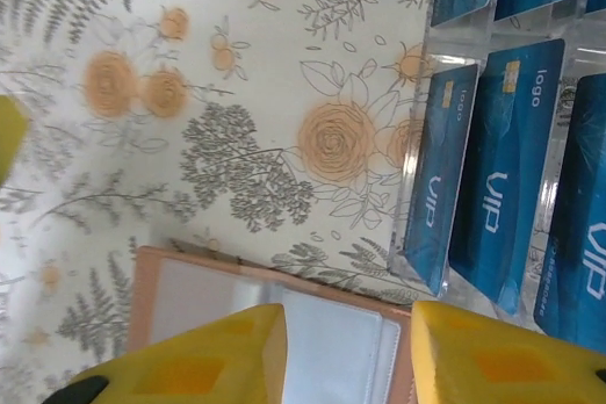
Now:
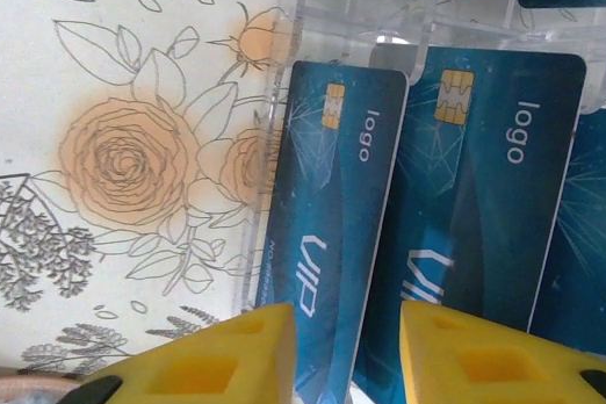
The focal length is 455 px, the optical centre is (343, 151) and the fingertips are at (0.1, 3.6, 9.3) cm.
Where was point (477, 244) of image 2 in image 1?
[517, 163]
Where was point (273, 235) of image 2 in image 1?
[415, 187]
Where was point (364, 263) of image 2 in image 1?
[458, 180]
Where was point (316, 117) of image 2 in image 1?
[439, 104]
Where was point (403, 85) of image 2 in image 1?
[475, 75]
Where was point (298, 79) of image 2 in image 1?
[433, 85]
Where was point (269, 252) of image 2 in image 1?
[413, 200]
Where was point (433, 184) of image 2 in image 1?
[499, 131]
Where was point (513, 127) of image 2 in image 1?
[535, 86]
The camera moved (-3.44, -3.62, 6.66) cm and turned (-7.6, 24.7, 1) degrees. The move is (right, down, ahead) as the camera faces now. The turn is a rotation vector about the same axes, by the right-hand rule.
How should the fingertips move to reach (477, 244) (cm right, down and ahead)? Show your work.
In image 1: (517, 163)
Lens distortion: small
With the camera's turn undone = (517, 163) rotated by (7.6, -24.7, -1) degrees = (313, 102)
Disparity in x = 313 − 477 = -164 px
Pixels from centre = 313 − 343 = -30 px
Depth = (focal length × move right − pixels from centre × move ahead) ÷ disparity = (455 × (-3.44) − (-30) × 6.66) ÷ (-164) = (-1565.2 − (-199.8)) ÷ (-164) = -1365.4 ÷ (-164) = 8.3 cm
Right of the camera = (x − centre x) × depth ÷ focal length = (477 − 343) × 8.3 ÷ 455 = 2.4 cm
Down from the camera = (y − centre y) × depth ÷ focal length = (244 − 151) × 8.3 ÷ 455 = 1.7 cm
From the fingertips = (right, down, depth) − fingertips = (2.4, 1.7, 8.3) − (0.1, 3.6, 9.3) = (2.3, -1.9, -1.0) cm
Between the fingers? no
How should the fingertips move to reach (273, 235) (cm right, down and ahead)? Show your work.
In image 1: (415, 187)
Lens distortion: small
With the camera's turn undone = (415, 187) rotated by (7.6, -24.7, -1) degrees = (215, 126)
Disparity in y = 126 − 235 = -109 px
Pixels from centre = 126 − 151 = -25 px
Depth = (focal length × move down − pixels from centre × move ahead) ÷ disparity = (455 × (-3.62) − (-25) × 6.66) ÷ (-109) = (-1647.1 − (-166.5)) ÷ (-109) = -1480.6 ÷ (-109) = 13.6 cm
Right of the camera = (x − centre x) × depth ÷ focal length = (273 − 343) × 13.6 ÷ 455 = -2.1 cm
Down from the camera = (y − centre y) × depth ÷ focal length = (235 − 151) × 13.6 ÷ 455 = 2.5 cm
From the fingertips = (right, down, depth) − fingertips = (-2.1, 2.5, 13.6) − (0.1, 3.6, 9.3) = (-2.2, -1.1, 4.3) cm
Between the fingers? no
